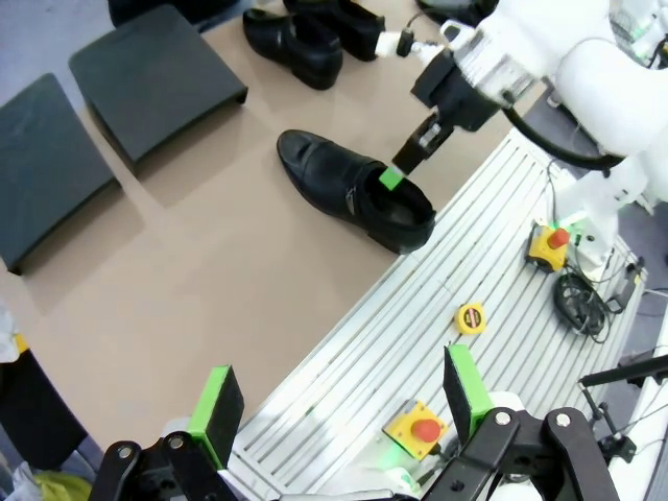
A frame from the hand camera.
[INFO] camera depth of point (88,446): 106.2 cm
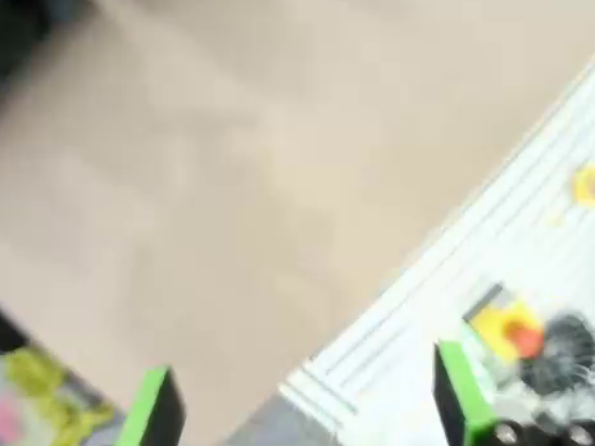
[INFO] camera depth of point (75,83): 36.4 cm
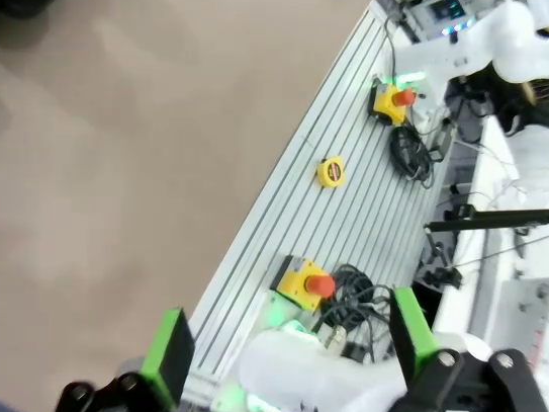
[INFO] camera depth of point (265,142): 49.3 cm
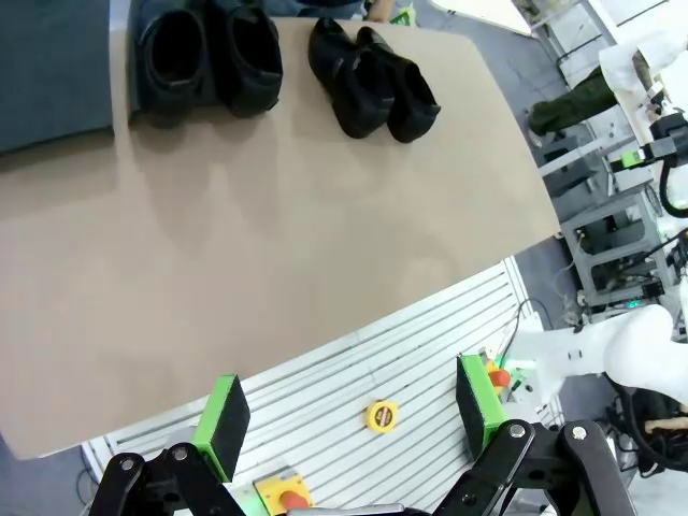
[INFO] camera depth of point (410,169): 70.1 cm
